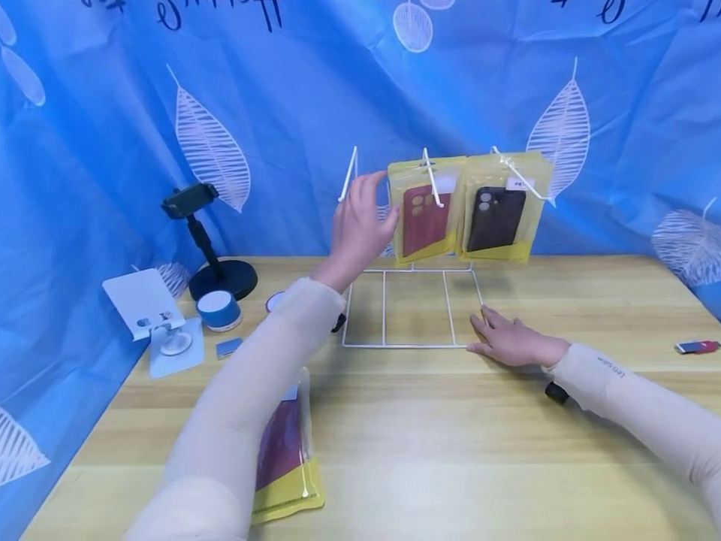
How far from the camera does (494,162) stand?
0.489 meters

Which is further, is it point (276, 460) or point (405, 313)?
point (405, 313)

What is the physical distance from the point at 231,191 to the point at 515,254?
0.542 m

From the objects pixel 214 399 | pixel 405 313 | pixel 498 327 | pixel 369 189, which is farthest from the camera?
pixel 405 313

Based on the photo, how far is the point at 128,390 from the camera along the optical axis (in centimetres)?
56.4

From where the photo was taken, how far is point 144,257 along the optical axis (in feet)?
2.076

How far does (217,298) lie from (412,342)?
348mm

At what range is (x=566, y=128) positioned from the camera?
57.5cm

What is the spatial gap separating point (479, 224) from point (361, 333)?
0.953 feet

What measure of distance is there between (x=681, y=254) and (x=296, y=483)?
85.0 centimetres

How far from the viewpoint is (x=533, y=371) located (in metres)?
0.520

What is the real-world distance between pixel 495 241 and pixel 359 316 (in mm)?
286

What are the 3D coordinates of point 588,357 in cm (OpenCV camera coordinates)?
(28.3, 12.0, 40.8)

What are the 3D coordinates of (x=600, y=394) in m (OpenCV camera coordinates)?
(0.289, 0.165, 0.393)

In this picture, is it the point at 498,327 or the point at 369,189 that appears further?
the point at 498,327

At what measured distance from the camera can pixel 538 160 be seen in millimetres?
501

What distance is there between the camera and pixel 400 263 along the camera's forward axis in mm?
617

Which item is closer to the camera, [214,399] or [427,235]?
[214,399]

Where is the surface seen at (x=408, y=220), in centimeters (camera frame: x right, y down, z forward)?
(7.5, -8.7, 53.9)

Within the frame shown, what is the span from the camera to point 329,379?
55.2 centimetres

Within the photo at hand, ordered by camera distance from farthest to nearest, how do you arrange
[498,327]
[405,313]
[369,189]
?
[405,313] → [498,327] → [369,189]

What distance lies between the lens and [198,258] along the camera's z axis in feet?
2.642

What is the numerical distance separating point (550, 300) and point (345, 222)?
0.454 metres
